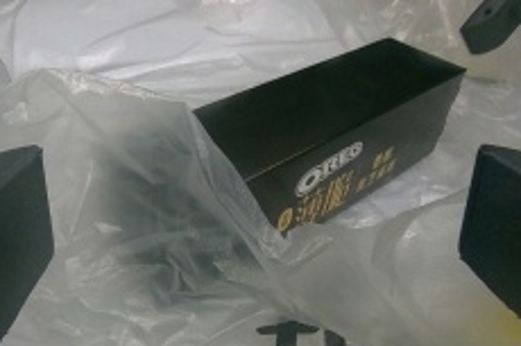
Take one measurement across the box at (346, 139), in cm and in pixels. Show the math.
Physical span ~ 6.7 cm
Opposite edges: (318, 63), (367, 192)
Apparent span = sqrt((367 - 318)**2 + (192 - 63)**2) = 138 px
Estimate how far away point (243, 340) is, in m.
0.148
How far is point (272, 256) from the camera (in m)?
0.114
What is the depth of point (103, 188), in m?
0.141
